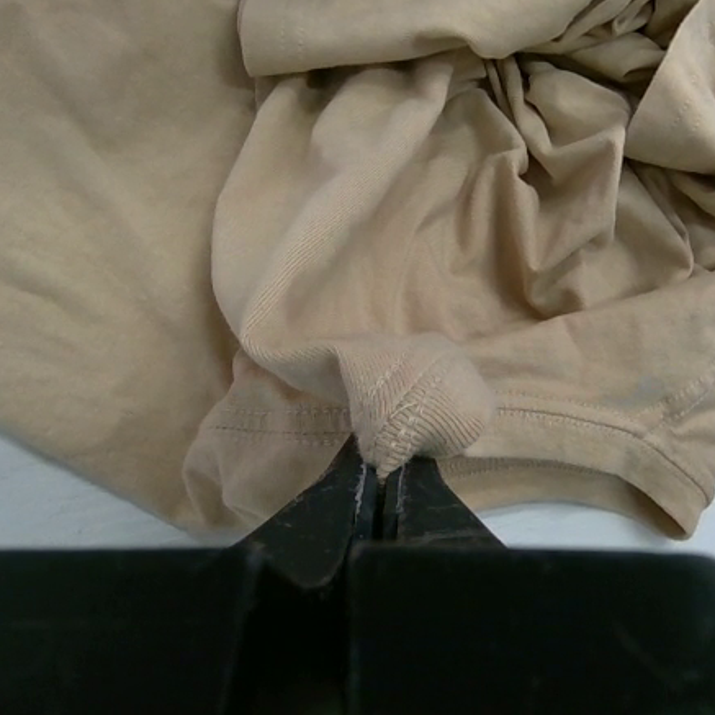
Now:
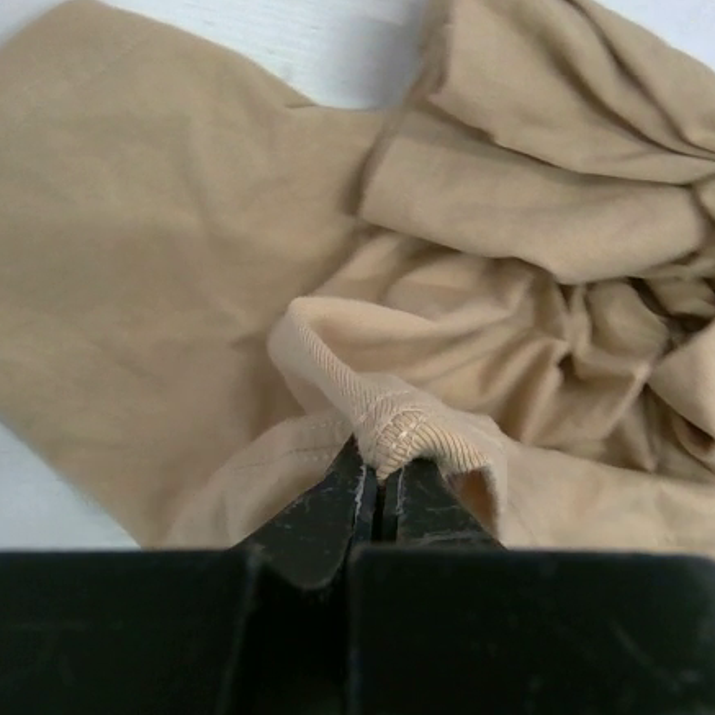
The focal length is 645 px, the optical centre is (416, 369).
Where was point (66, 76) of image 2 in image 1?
out of view
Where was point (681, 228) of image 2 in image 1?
out of view
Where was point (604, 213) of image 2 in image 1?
out of view
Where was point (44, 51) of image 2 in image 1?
out of view
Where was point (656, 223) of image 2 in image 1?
out of view
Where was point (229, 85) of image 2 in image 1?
out of view
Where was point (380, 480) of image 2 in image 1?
on the gripper
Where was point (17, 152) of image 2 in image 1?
out of view
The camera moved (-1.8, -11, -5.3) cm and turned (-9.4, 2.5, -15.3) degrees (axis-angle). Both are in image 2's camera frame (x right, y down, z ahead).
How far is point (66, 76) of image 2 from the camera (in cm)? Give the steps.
Same point in image 1: out of view, so can't triangulate
Depth: about 22.4 cm
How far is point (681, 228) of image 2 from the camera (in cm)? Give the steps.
Same point in image 1: out of view, so can't triangulate
Depth: about 26.1 cm
